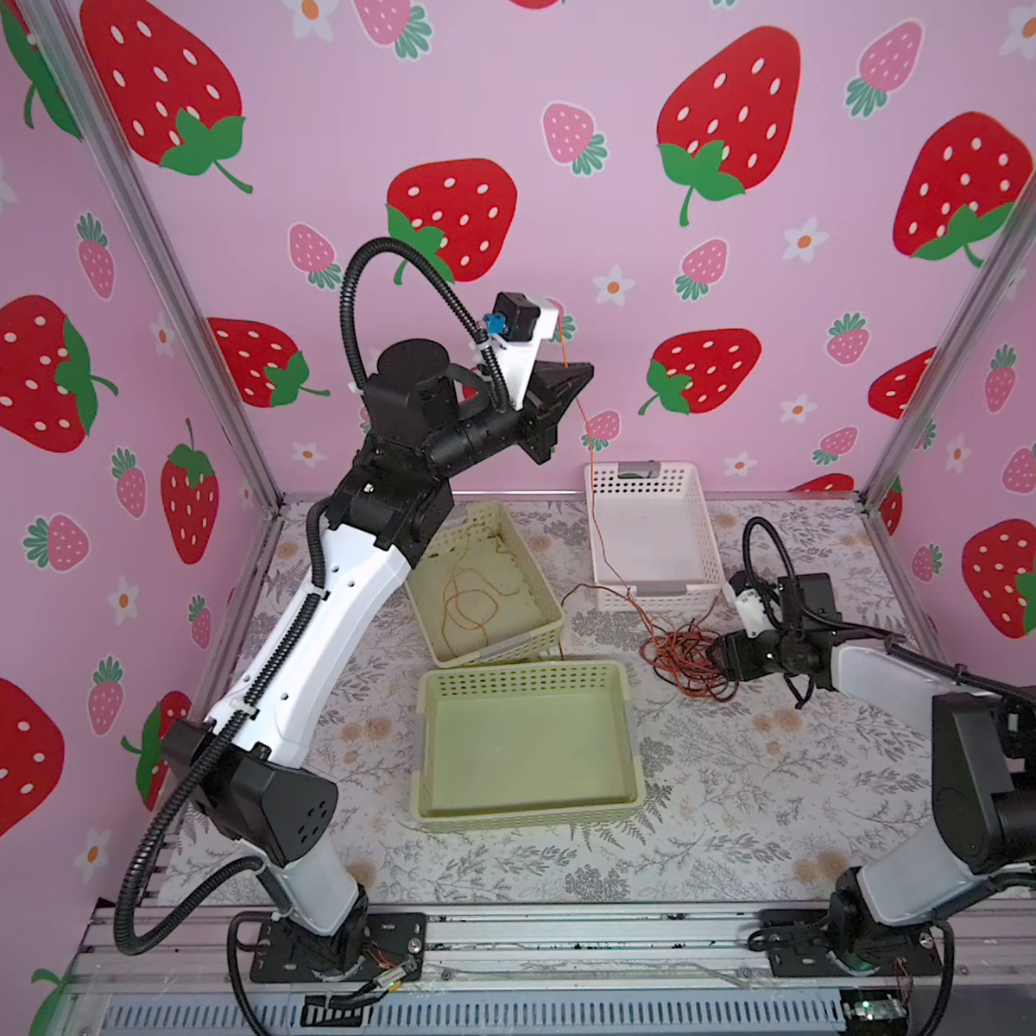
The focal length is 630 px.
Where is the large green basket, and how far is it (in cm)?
(499, 744), 91.7 cm
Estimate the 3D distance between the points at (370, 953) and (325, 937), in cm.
14.7
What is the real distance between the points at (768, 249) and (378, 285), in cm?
57.8
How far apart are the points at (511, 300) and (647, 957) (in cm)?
73.8
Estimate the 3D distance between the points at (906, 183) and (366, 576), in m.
0.89
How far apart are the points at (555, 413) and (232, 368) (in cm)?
75.8
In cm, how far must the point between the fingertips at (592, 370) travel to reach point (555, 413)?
9.6
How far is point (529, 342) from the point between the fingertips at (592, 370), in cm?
11.2
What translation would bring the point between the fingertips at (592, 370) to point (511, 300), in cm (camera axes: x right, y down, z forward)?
-7.5, -2.1, -11.8
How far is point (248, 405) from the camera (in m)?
1.09
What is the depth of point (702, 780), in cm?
88.4
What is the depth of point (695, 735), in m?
0.93
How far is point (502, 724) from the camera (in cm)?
93.8
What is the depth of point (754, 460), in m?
1.22
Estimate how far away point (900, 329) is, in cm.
100.9
